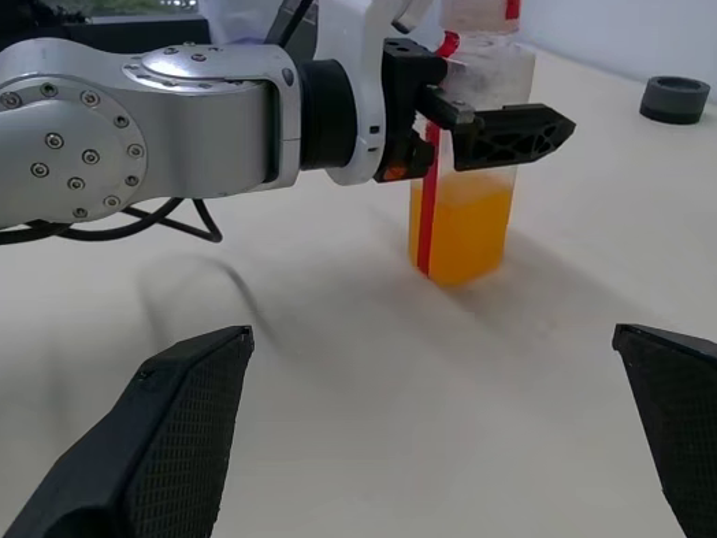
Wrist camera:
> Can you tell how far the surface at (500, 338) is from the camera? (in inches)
11.7 in
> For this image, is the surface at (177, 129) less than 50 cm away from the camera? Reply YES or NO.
YES
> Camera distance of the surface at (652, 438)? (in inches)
3.5 in
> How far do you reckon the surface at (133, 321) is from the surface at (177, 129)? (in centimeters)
14.4 cm
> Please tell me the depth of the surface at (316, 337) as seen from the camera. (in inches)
11.8 in
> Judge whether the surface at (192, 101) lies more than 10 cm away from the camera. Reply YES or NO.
YES
